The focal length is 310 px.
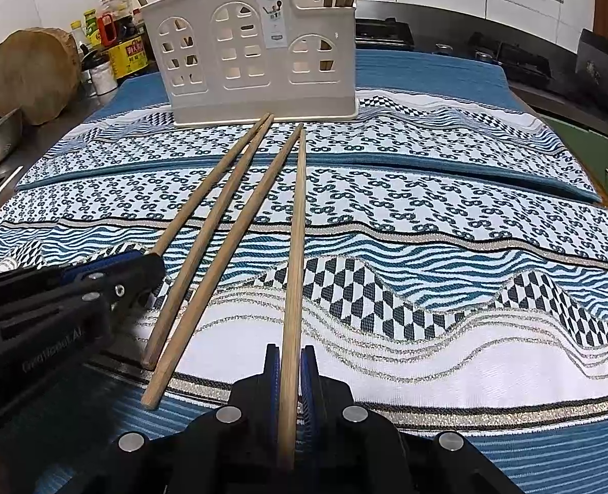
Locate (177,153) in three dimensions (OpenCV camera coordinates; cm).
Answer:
(-10.9, -8.4, 25.2)

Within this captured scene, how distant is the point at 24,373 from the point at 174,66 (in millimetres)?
290

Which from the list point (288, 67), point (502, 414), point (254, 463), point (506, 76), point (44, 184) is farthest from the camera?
point (506, 76)

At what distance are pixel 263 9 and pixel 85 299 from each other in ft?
0.80

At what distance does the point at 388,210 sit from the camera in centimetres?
18.9

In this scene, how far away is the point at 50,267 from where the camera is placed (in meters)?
0.12

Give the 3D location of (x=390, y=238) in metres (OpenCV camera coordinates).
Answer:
(0.048, -0.005, 0.172)

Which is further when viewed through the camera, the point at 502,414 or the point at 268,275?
the point at 268,275

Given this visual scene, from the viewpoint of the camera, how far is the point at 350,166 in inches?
8.69

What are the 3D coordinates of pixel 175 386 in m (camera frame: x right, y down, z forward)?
(-0.057, 0.061, 0.120)

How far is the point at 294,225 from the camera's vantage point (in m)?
0.18

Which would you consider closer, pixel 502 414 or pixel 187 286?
pixel 502 414

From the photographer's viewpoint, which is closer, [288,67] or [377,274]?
[377,274]

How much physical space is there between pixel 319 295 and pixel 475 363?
0.267 ft

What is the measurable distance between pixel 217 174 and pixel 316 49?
13.6 cm

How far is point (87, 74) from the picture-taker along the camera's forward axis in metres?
0.60

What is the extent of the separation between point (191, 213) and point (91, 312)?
11.8cm

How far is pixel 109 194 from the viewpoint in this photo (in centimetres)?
23.1

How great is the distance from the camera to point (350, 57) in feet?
0.76

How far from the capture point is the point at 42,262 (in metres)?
0.18

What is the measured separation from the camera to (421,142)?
0.24 meters

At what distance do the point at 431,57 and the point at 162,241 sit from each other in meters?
0.47

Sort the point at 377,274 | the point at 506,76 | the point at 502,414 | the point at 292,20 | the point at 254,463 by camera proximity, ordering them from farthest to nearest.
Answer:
the point at 506,76 > the point at 292,20 > the point at 377,274 > the point at 502,414 > the point at 254,463
